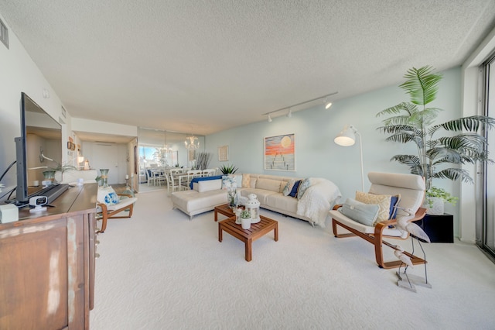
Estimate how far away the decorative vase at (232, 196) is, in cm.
280.5
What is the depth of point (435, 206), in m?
2.039
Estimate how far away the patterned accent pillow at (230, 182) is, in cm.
309.8
